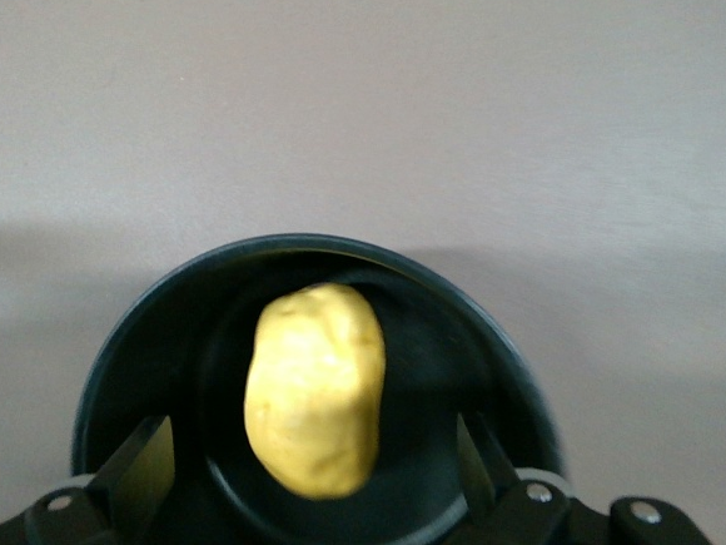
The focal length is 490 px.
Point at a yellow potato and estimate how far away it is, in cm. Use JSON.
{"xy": [314, 378], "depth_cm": 17.6}
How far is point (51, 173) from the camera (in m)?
0.269
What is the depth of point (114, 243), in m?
0.262
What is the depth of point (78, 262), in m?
0.266
